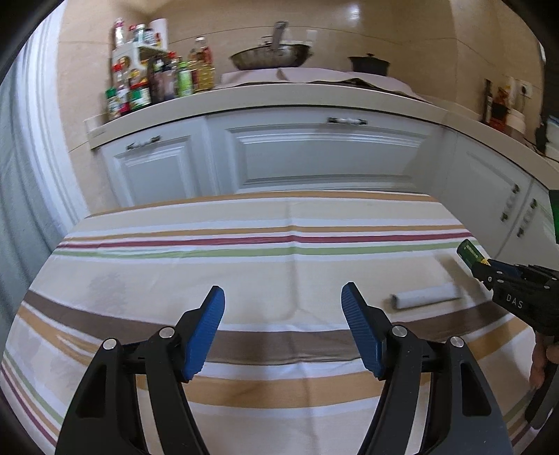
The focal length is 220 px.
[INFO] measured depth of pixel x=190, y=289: 20 cm
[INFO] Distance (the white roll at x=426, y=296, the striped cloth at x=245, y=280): 18 cm
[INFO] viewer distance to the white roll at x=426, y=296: 17 cm
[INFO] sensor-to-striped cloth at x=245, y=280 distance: 21 cm
